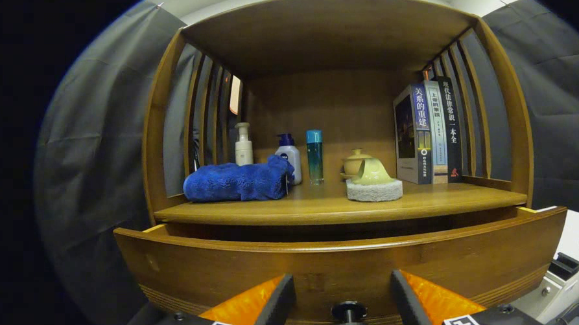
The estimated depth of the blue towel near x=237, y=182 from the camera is 0.323 m.
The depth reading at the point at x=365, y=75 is 0.564 m.
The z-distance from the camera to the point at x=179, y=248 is 0.165 m.
